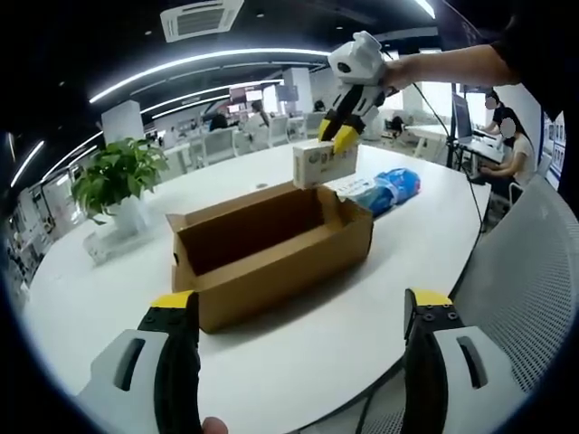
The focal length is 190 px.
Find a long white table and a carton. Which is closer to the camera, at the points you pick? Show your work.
Long white table: at (298, 349), depth ≈ 18.8 cm
Carton: at (324, 164), depth ≈ 27.6 cm
Comparison: 18.8 < 27.6
Closer to the camera: long white table
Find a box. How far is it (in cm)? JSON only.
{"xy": [271, 253], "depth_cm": 34.8}
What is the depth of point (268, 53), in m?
3.87
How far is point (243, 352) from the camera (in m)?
0.19
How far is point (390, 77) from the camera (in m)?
0.23
